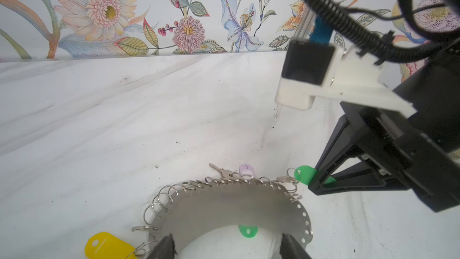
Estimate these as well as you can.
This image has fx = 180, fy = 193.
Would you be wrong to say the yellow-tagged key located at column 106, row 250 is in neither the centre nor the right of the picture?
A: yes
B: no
B
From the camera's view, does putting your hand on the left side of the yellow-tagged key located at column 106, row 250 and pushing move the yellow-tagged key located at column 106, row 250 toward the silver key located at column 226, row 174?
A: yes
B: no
A
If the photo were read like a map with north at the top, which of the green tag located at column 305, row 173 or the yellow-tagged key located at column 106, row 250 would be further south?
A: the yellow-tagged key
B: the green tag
A
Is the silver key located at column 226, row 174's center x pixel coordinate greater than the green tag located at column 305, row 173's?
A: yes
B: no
B
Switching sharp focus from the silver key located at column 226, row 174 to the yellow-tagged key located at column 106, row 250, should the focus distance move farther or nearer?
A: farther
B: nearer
B
